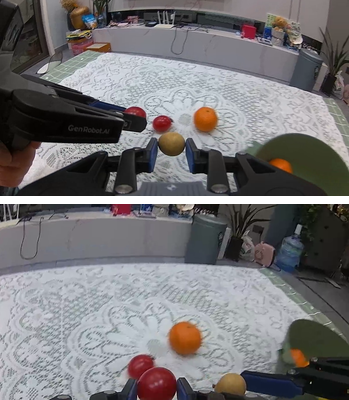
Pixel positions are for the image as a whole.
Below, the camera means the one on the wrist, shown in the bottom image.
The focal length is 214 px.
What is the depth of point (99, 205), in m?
1.44
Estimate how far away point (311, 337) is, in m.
0.30
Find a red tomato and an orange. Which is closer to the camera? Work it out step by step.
Red tomato: pixel (157, 386), depth ≈ 14.4 cm
Orange: pixel (185, 337), depth ≈ 28.3 cm
Compare the depths: 14.4 < 28.3
Closer to the camera: red tomato
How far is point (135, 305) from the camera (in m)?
0.37
